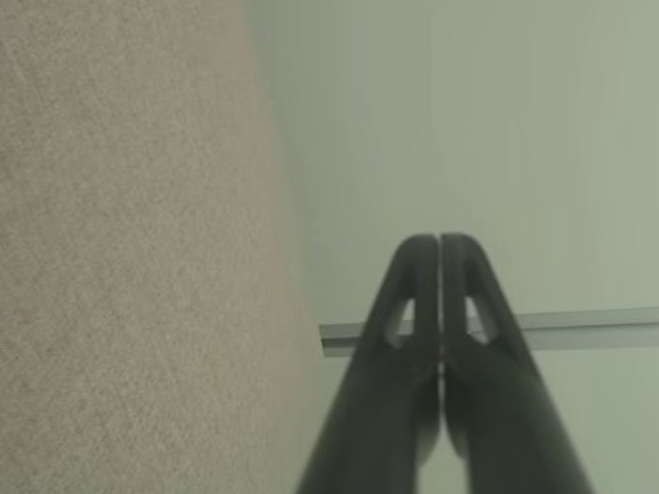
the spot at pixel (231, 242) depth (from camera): 36.3cm
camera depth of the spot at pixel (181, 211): 30.3cm
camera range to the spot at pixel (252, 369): 38.9cm
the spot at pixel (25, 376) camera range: 21.6cm
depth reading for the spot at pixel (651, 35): 54.5cm
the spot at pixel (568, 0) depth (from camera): 54.8cm
